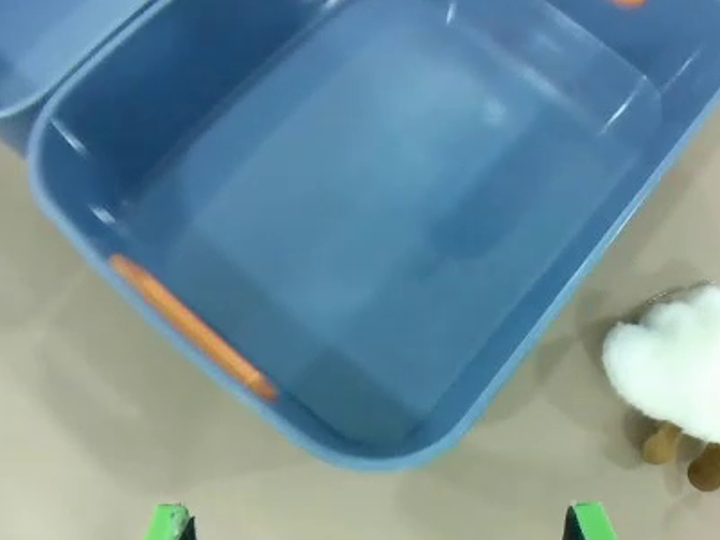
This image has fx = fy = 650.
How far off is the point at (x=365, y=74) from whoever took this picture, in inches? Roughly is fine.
Somewhere near 13 in.
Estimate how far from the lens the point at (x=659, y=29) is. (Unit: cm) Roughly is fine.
30 cm or so.
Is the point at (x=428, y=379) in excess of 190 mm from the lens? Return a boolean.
True
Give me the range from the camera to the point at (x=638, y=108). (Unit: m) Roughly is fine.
It's 0.33 m away.
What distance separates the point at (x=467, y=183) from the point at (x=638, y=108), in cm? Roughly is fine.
It comes to 11 cm.
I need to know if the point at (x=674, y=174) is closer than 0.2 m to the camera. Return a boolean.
False
